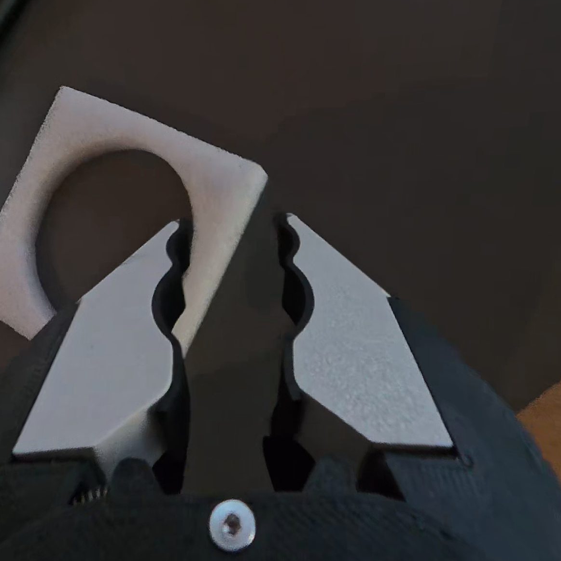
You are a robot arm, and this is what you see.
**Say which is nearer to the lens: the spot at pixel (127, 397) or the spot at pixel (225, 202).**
The spot at pixel (127, 397) is in front.

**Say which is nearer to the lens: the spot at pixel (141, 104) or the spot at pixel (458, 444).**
The spot at pixel (458, 444) is in front.

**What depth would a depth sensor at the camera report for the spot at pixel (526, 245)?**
That's 15.4 cm.

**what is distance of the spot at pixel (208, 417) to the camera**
Roughly 17.0 cm from the viewpoint.

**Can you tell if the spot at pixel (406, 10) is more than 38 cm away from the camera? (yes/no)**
no

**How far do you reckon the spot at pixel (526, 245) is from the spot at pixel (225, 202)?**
11.6 cm

